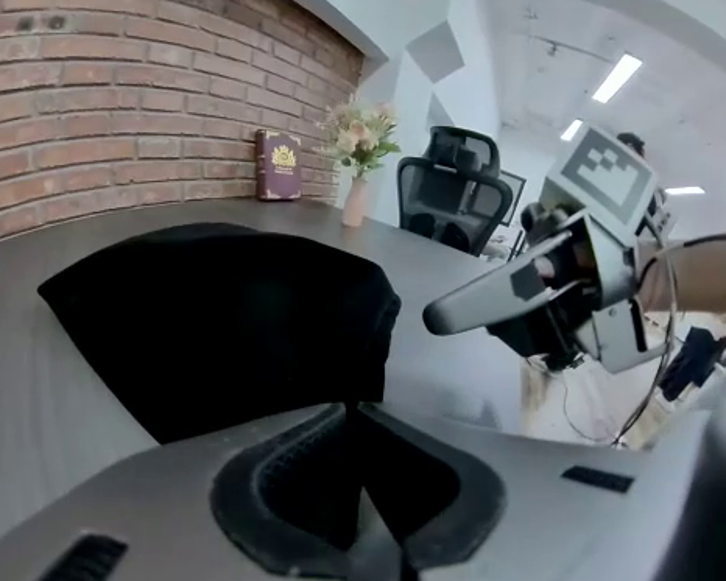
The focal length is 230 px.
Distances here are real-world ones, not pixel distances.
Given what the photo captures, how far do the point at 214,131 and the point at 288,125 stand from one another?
28.4 centimetres

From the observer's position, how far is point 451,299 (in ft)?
0.48

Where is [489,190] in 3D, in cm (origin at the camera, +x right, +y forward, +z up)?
(47.0, 77.5, 36.3)

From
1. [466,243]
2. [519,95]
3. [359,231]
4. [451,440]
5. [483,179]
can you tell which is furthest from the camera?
[519,95]

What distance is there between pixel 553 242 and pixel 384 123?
0.47m

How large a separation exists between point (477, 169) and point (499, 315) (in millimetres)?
879

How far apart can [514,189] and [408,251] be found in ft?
5.98

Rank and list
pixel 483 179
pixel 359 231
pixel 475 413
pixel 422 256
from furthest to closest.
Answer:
pixel 483 179 > pixel 359 231 > pixel 422 256 > pixel 475 413

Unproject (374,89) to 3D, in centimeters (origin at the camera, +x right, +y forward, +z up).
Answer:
(6.4, 83.6, 87.6)

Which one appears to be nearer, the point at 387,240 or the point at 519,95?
the point at 387,240

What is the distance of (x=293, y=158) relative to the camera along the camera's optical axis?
0.71 m

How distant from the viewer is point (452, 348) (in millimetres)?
249

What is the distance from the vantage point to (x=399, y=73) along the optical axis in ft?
2.53

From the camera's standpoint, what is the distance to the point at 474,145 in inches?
29.75

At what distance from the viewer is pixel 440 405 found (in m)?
0.18

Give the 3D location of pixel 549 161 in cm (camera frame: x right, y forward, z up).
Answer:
(336.7, 330.1, 227.5)

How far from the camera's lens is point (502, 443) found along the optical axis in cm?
6.5

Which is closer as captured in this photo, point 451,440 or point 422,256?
point 451,440

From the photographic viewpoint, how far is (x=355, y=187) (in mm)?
579

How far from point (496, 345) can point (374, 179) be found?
93.9cm

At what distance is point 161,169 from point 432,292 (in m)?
0.69

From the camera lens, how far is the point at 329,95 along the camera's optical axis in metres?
0.77
